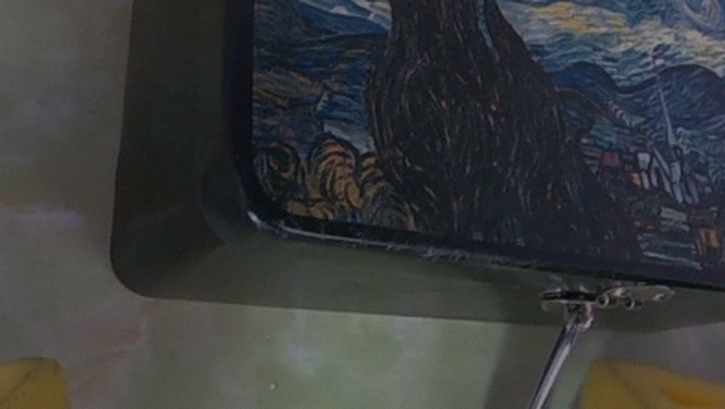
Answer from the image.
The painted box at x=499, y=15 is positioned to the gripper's right.
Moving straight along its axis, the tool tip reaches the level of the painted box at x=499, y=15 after 11 centimeters.
